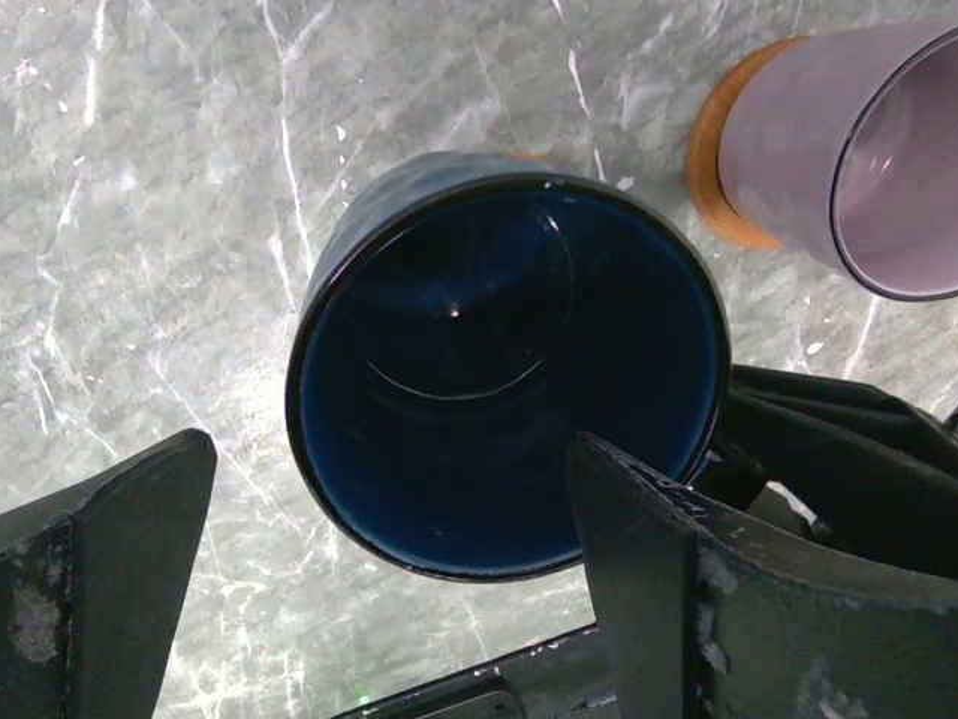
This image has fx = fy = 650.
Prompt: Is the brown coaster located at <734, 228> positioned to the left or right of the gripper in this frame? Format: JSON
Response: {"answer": "right"}

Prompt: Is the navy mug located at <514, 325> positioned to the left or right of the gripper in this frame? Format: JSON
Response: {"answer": "right"}

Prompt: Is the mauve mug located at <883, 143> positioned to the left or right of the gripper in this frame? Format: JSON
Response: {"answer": "right"}

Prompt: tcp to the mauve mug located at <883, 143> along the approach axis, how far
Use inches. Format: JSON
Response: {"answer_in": 7}

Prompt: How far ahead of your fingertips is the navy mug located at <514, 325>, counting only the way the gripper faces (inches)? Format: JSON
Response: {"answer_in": 2}

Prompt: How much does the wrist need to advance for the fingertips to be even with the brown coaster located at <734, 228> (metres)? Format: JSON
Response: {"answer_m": 0.16}

